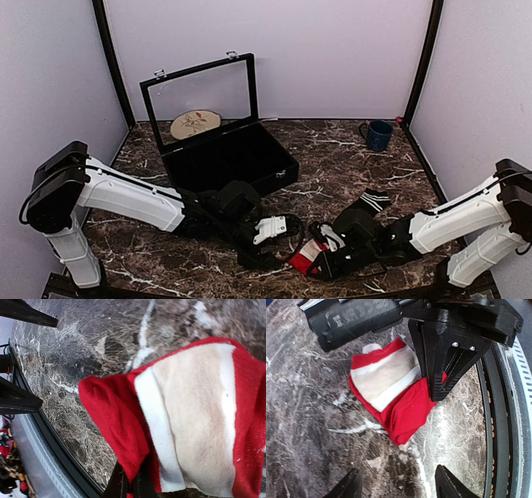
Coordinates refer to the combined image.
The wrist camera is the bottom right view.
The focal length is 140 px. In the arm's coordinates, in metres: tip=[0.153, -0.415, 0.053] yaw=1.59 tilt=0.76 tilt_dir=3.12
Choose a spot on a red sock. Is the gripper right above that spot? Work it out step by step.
Red sock: at (403, 410)
Going straight down, the gripper lands at: (396, 466)
Error right in the picture ≈ 0.005 m
Error up in the picture ≈ 0.050 m
Picture right, in the arm's axes = (cos(yaw), sin(yaw)) = (cos(1.59), sin(1.59)) = (-0.019, 1.000)
Picture up, in the arm's axes = (-sin(yaw), cos(yaw)) = (-1.000, -0.019)
Move = error right · picture right + error up · picture up = 0.005 · (-0.019, 1.000) + 0.050 · (-1.000, -0.019) = (-0.050, 0.004) m
New position = tip + move = (0.153, -0.415) + (-0.050, 0.004) = (0.103, -0.411) m
Length of the move = √((-0.050)² + 0.004²) = 0.050 m
Lined up (within 0.02 m)? 0.050 ≥ 0.02, so no
